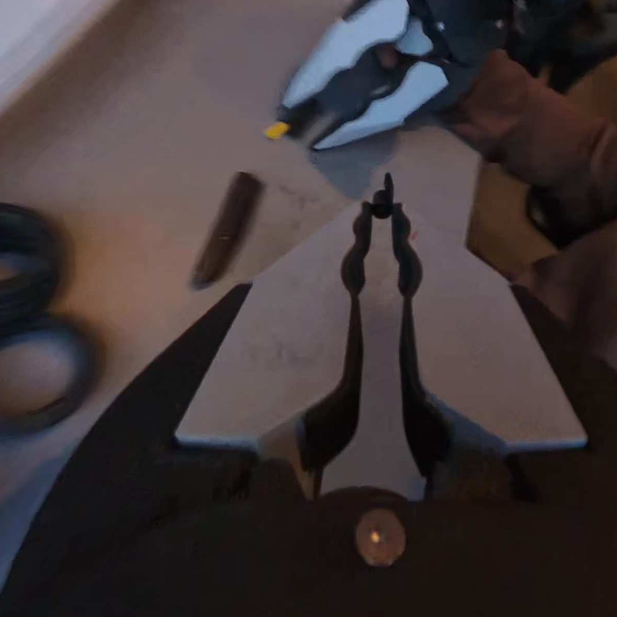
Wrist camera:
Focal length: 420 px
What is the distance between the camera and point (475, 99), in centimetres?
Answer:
34.1 cm.
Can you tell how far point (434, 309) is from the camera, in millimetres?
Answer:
86 mm.
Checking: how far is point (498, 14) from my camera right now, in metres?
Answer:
0.230 m.
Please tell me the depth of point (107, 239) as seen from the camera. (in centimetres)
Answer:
20.6 cm.
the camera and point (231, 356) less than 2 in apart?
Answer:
Nope.
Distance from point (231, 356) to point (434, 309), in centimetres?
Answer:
4.1 cm.
